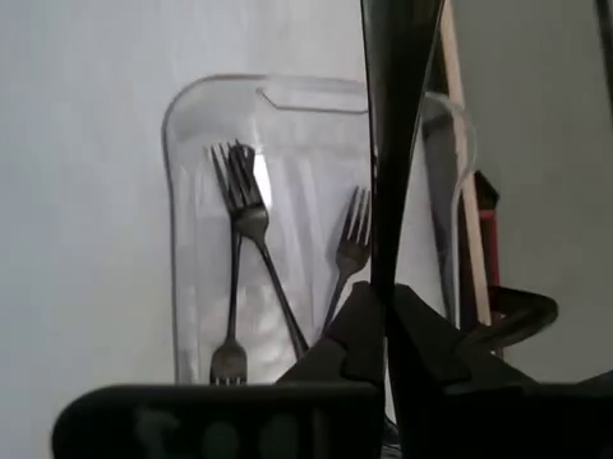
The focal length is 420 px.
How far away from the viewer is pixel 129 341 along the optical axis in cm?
28.7

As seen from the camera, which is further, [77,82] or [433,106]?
[433,106]

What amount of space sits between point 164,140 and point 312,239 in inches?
5.02

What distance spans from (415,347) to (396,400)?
2.2 cm

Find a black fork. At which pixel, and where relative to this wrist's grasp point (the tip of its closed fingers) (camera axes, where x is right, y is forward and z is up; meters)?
[395, 152], offset (-0.003, -0.027, 0.034)

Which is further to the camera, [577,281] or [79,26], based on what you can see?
[577,281]

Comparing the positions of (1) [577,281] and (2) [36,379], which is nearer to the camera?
(2) [36,379]

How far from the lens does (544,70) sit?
3.961 feet

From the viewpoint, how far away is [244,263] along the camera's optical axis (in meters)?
0.31

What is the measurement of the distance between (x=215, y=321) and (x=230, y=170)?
0.362 feet

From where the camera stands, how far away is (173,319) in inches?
11.59

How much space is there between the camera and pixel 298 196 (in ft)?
1.04

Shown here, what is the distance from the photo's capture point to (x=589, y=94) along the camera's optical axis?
4.131 feet

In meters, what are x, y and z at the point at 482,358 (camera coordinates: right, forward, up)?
(0.028, 0.063, -0.021)

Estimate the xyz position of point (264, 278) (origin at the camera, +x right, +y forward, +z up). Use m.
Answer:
(-0.030, 0.310, -0.037)

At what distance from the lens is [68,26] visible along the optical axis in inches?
11.32

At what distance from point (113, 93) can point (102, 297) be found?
5.46 inches

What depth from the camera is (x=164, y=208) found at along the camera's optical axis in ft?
0.97
